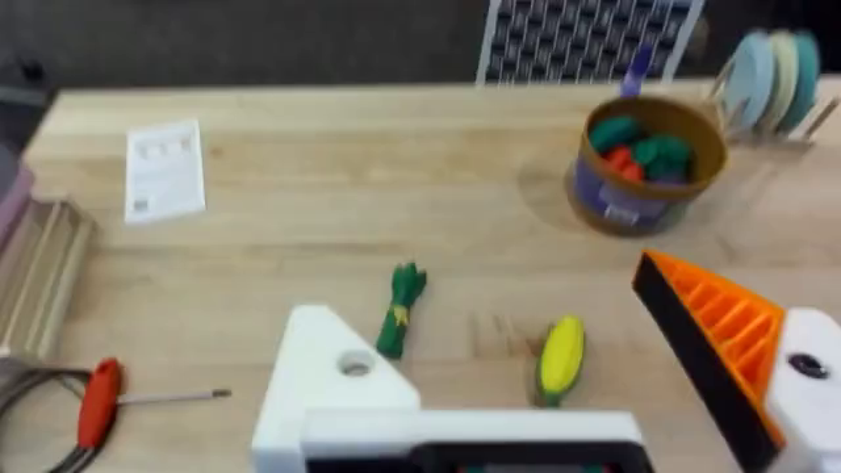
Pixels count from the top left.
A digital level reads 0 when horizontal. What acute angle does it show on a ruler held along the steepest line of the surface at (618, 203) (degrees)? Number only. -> 86
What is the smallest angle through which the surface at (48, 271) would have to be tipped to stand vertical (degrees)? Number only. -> 17
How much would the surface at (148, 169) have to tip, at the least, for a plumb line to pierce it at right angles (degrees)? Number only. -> 2
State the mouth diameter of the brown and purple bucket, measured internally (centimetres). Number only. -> 13.6
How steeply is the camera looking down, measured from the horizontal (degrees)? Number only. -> 55
